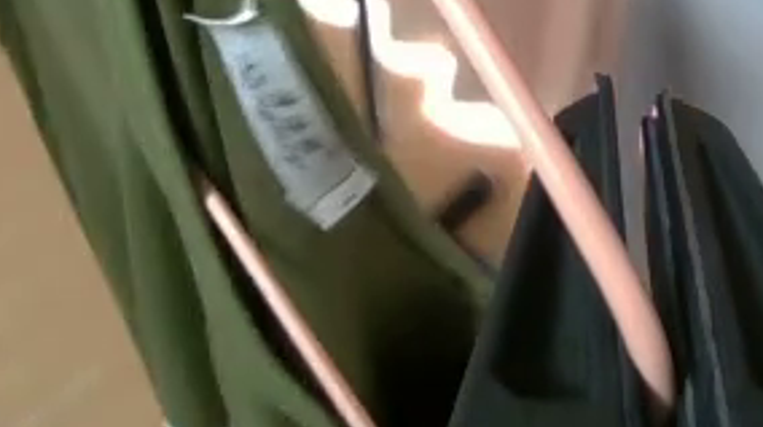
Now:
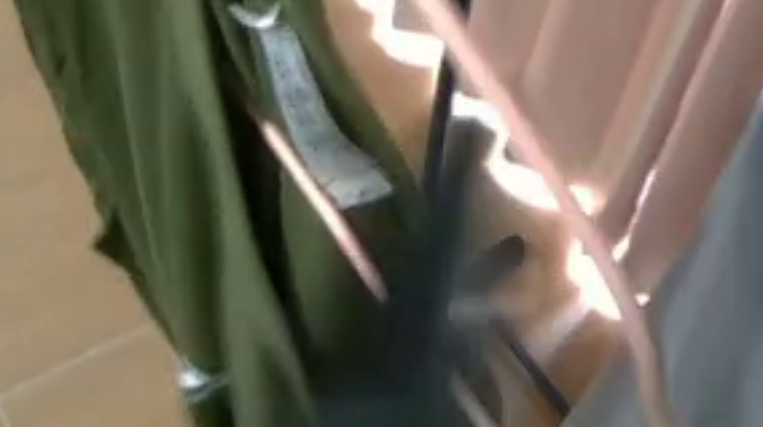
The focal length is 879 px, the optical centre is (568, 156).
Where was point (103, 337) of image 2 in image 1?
[94, 357]
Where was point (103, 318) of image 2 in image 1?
[87, 342]
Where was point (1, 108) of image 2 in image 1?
out of view
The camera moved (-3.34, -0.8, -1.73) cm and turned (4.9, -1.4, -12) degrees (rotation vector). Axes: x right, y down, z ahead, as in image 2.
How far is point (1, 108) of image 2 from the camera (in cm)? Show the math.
Match in image 1: out of view, so can't triangulate
Depth by eye ≈ 133.6 cm
